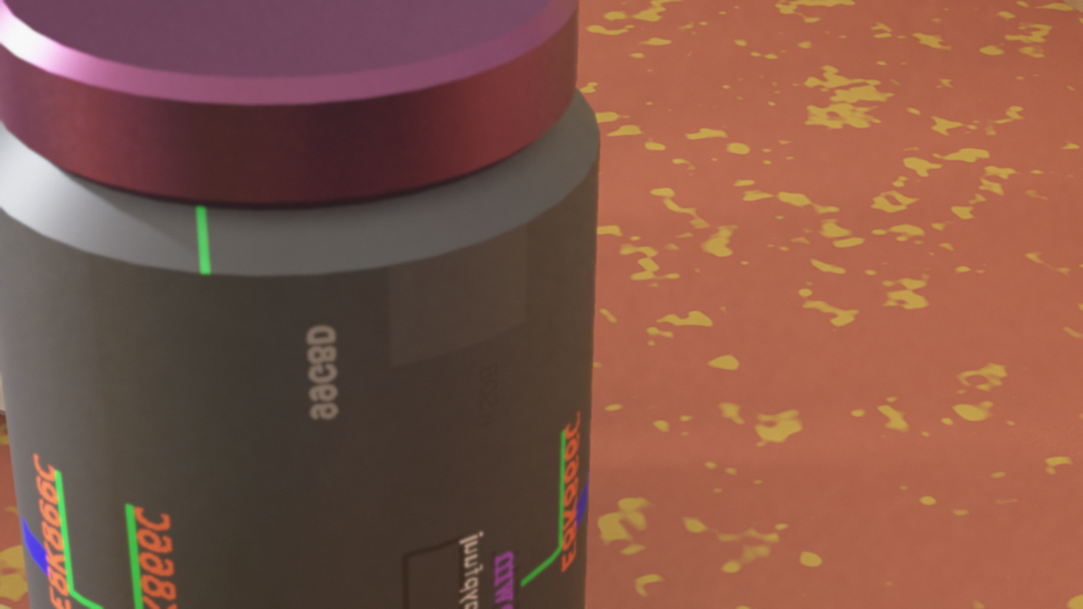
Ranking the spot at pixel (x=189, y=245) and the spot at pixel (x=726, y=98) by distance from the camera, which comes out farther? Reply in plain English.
The spot at pixel (x=726, y=98), it's more distant.
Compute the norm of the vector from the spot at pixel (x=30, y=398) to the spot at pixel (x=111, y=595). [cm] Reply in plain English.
I get 2.5 centimeters.
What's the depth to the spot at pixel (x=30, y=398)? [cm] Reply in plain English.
Somewhere near 24.3 centimeters.
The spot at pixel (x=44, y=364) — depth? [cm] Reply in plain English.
That's 23.8 centimeters.
